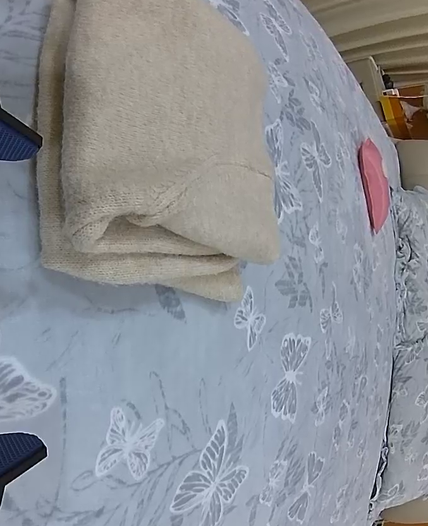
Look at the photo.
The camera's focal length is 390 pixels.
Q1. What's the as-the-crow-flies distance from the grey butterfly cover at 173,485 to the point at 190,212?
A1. 25.0 cm.

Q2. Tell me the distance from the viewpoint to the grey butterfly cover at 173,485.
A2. 32.2 cm.

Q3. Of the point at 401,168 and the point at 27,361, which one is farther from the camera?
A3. The point at 401,168.

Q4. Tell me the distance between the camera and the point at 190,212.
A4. 25.2 cm.

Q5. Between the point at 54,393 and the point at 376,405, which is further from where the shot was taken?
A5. The point at 376,405.

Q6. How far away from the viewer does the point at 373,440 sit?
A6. 110.4 cm.

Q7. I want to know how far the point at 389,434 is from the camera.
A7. 124.7 cm.

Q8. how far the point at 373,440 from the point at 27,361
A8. 120.4 cm.

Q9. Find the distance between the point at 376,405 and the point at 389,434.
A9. 28.9 cm.

